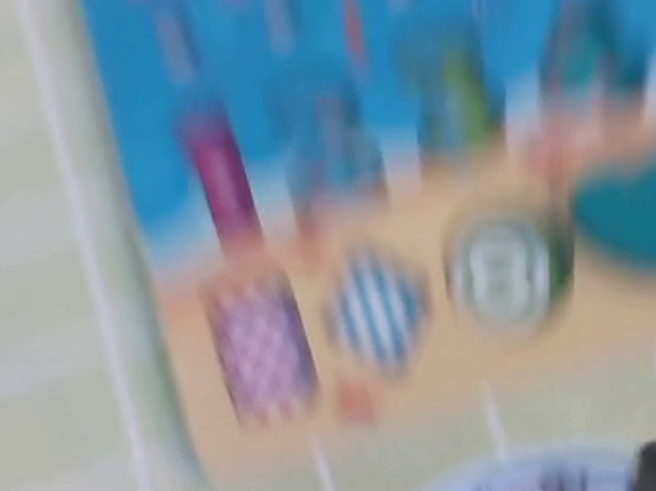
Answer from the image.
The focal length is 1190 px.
pixel (373, 255) depth (inches): 13.3
dist pixel (373, 255) to pixel (228, 83) (inches): 2.8
pixel (157, 137) → pixel (171, 126) length (inches): 0.2
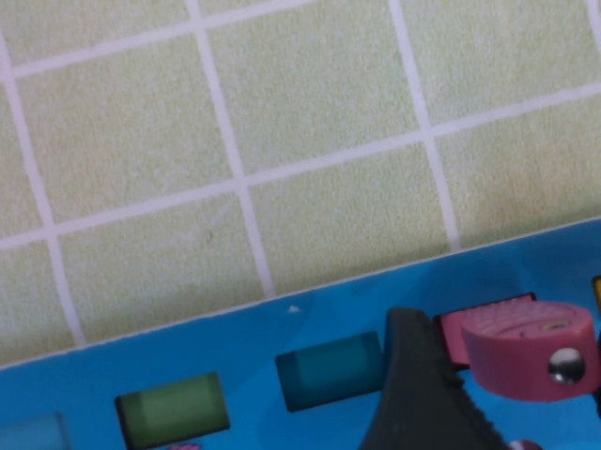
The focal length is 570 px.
pixel (262, 239) depth (inches): 5.9
dist pixel (411, 84) to pixel (572, 384) (inches): 3.4
pixel (186, 73) → pixel (64, 140) length (inches): 1.4
